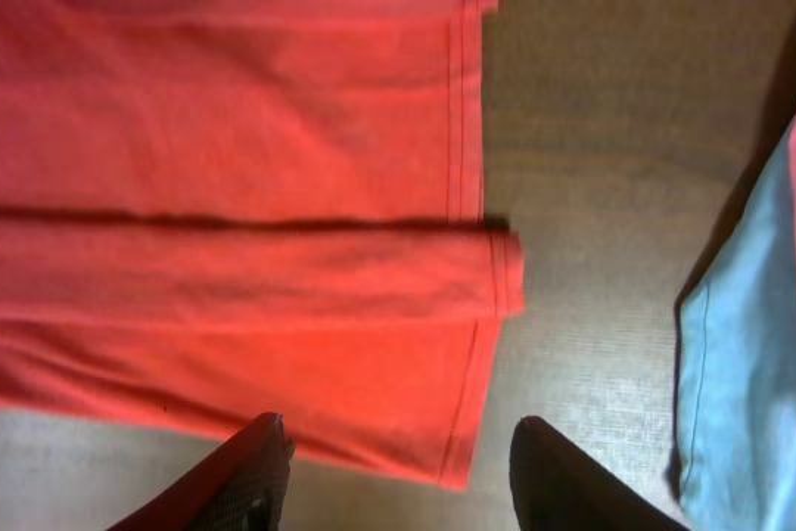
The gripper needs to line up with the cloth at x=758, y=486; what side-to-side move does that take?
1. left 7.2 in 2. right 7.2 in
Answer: 2
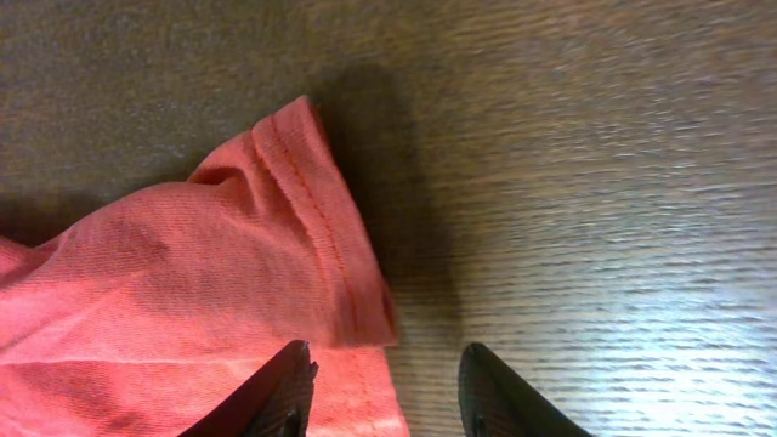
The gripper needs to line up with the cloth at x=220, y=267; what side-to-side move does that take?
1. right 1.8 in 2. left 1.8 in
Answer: 2
